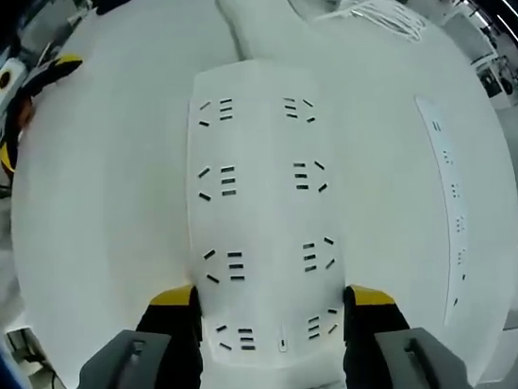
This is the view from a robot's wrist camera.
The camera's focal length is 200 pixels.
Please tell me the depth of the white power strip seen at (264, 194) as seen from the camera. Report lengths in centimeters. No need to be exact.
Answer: 11cm.
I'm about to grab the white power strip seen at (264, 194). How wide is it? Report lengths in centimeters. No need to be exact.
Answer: 9cm.
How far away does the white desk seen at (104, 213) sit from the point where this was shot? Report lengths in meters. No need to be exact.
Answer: 0.12m.
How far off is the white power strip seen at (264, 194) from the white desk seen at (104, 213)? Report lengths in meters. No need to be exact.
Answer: 0.13m.
